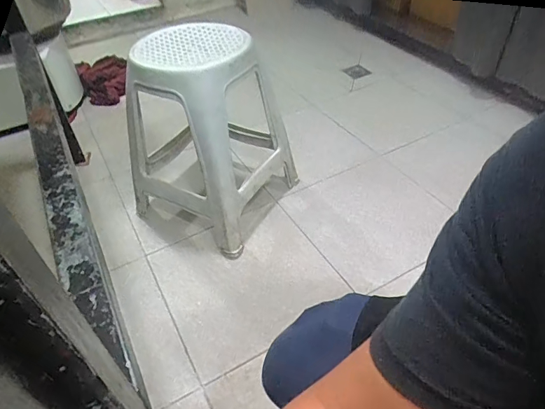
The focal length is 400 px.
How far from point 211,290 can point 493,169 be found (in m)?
0.813

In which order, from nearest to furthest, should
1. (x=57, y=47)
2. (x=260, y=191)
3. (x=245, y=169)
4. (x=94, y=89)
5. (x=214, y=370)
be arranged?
(x=214, y=370) < (x=260, y=191) < (x=245, y=169) < (x=57, y=47) < (x=94, y=89)

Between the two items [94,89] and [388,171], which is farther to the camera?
[94,89]

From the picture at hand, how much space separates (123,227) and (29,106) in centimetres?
43.3

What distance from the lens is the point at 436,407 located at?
223mm

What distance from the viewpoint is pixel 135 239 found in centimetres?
109.6

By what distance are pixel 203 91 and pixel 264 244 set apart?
423 mm

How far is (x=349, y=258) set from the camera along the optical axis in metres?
1.022

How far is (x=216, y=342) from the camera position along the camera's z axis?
0.876 m

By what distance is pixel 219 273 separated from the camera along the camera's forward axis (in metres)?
1.001

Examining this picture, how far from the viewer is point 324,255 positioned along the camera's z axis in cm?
103.3

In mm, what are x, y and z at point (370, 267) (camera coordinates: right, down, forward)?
(245, 156, 1006)

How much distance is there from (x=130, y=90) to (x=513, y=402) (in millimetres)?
900

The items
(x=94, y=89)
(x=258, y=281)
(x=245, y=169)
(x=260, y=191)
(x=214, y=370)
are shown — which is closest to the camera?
(x=214, y=370)

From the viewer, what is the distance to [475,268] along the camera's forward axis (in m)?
0.227

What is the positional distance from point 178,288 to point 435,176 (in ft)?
2.592

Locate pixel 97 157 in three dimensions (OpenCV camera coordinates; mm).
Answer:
(-595, -159, 1377)

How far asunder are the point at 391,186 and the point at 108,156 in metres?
0.946

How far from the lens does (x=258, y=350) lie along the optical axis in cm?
85.8

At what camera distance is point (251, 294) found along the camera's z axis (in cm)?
95.0

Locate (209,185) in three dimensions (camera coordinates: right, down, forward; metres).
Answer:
(-0.148, -0.043, 0.942)

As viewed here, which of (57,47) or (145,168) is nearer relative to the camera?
(145,168)

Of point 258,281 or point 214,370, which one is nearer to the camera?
point 214,370
